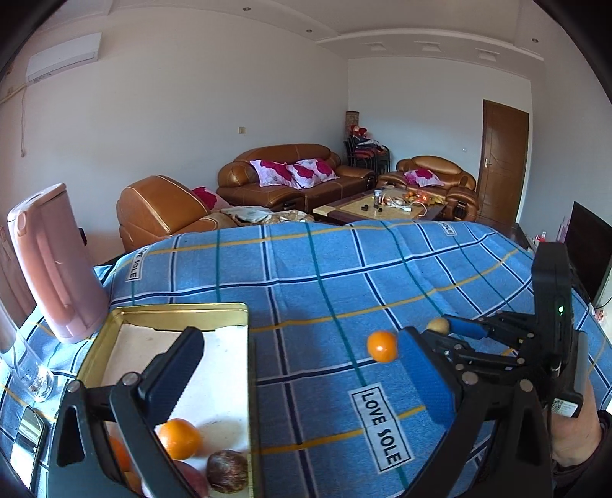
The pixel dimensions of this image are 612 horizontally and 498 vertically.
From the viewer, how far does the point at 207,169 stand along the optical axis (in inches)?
92.17

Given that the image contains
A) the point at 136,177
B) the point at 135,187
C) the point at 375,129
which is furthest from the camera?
the point at 375,129

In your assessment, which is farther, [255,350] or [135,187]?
[135,187]

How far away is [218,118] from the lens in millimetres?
2190

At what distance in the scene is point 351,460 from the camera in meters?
0.144

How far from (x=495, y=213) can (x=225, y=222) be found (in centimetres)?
421.4

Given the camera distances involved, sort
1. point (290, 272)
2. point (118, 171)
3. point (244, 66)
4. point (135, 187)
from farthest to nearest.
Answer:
1. point (244, 66)
2. point (118, 171)
3. point (135, 187)
4. point (290, 272)

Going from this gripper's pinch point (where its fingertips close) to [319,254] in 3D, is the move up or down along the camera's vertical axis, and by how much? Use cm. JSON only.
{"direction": "up", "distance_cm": 4.8}

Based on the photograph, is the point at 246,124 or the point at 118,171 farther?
the point at 246,124

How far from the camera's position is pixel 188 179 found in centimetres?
222.7

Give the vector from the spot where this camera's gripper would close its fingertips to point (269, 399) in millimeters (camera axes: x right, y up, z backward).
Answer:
(-30, -103, -74)

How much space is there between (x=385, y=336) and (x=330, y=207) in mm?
1578

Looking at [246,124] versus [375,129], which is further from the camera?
[375,129]

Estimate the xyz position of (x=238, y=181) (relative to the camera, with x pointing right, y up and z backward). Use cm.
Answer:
(-64.3, 85.4, -231.1)

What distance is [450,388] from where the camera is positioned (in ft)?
0.207

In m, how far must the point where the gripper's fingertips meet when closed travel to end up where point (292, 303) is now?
0.197

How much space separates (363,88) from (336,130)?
1086 millimetres

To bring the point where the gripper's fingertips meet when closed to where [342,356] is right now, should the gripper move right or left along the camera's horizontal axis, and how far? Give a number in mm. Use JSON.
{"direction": "right", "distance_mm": 49}

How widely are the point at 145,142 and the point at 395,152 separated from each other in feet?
12.629

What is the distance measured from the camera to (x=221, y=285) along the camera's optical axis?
334 millimetres

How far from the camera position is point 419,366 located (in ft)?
0.293

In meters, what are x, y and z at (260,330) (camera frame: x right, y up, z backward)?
(-0.050, -0.088, -0.289)

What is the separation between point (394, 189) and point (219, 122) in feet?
6.888

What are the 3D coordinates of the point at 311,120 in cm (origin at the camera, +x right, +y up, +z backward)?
(18.6, 224.7, -322.3)

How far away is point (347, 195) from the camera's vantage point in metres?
2.833

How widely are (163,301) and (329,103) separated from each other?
13.778 ft

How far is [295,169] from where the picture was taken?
2522mm
